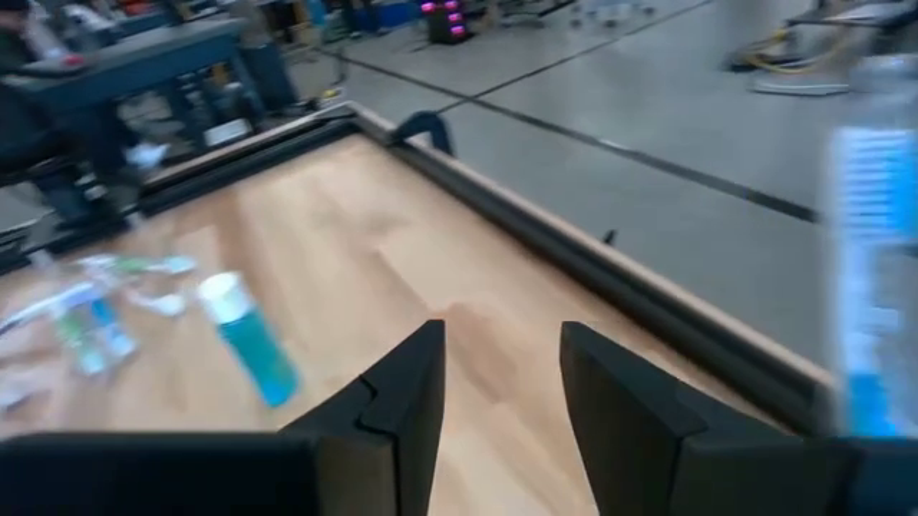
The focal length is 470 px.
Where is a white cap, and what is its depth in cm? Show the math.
Pixel: (224, 298)
Opposite edges: (214, 275), (234, 319)
Span in the image = √((234 - 214)² + (319 - 275)²) = 48 px
True span ≈ 2.8 cm
Depth = focal length × true span / span in the image = 470 × 2.8 / 48 = 27.4 cm
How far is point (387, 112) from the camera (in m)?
3.39
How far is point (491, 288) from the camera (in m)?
0.35
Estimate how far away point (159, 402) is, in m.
0.33
